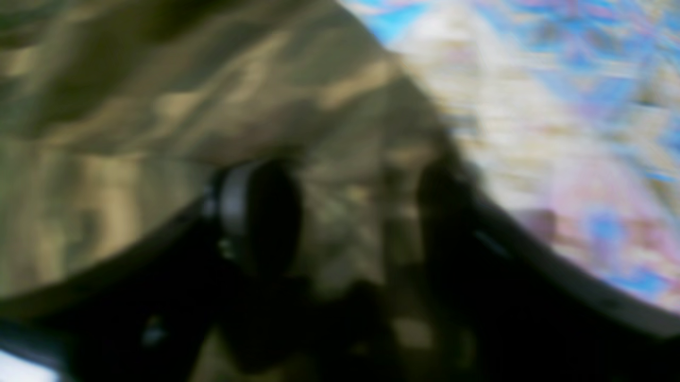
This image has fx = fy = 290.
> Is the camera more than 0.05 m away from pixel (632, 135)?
Yes
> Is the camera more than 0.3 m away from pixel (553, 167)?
No
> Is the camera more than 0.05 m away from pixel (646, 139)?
Yes
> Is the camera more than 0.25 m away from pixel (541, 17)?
No
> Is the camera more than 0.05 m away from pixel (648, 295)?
Yes
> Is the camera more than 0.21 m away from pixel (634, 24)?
No
